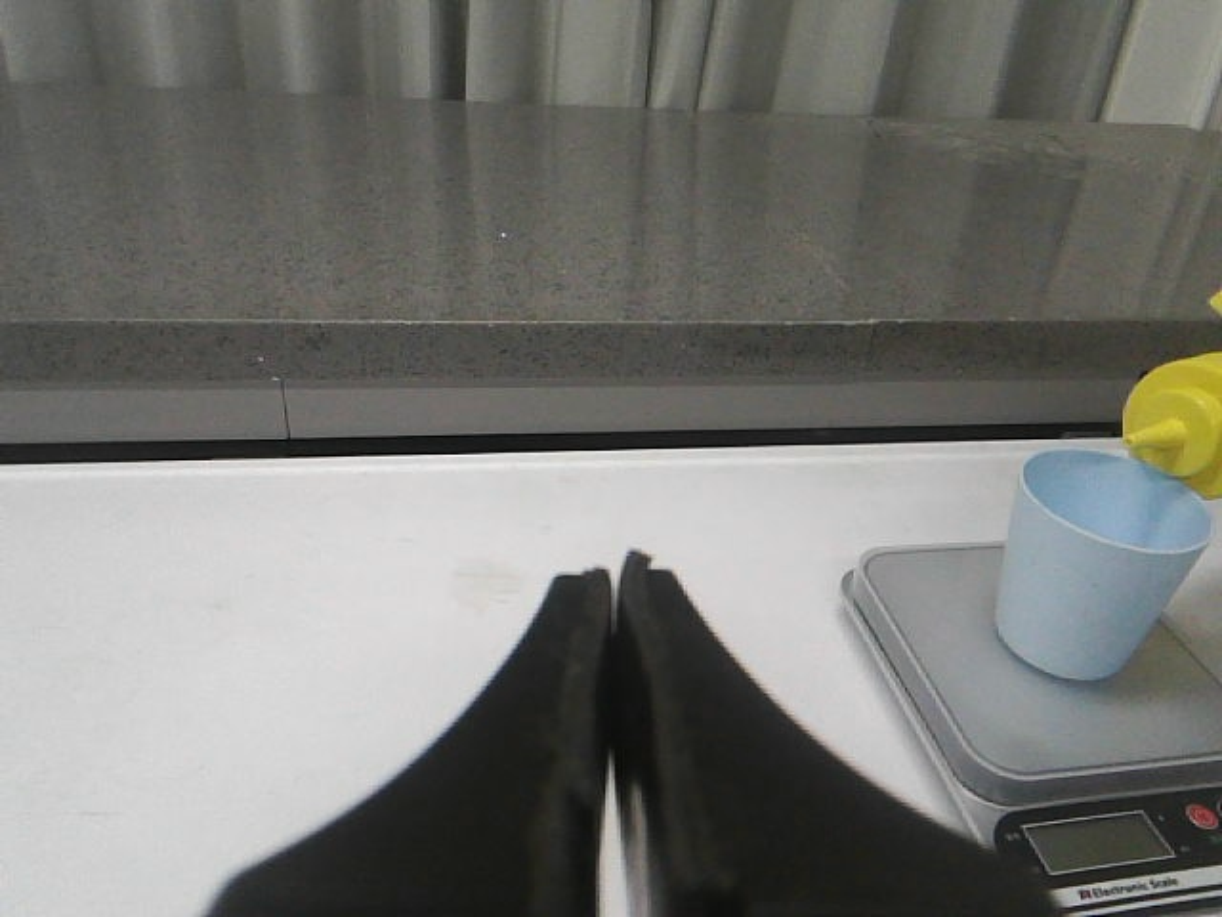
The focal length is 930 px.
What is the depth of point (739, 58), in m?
1.11
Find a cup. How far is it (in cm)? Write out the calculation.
Position in the image: (1100, 593)
Opposite edges: (1073, 677), (1128, 457)
Size in pixels = √((1128 - 1073)² + (677 - 457)²) = 227 px
Physical size ≈ 9.8 cm
Distance = focal length × physical size / size in pixels = 930 × 9.8 / 227 = 40.1 cm
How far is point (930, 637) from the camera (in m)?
0.43
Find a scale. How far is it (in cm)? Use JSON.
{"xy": [1089, 782], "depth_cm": 37.2}
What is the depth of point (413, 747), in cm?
40.8
